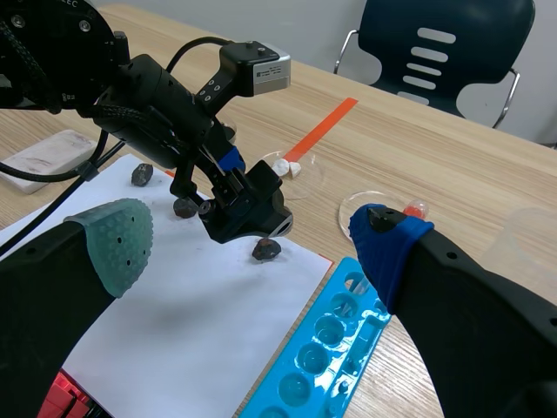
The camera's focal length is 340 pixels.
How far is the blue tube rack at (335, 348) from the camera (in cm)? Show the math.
True span ≈ 6.2 cm
Opposite edges: (292, 335), (359, 380)
Apparent span = √((359 − 292)² + (380 − 335)²) = 81 px
Depth = focal length × true span / apparent span = 340 × 6.2 / 81 = 26.0 cm
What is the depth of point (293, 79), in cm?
61.4
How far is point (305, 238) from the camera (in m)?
0.372
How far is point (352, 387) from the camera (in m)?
0.259
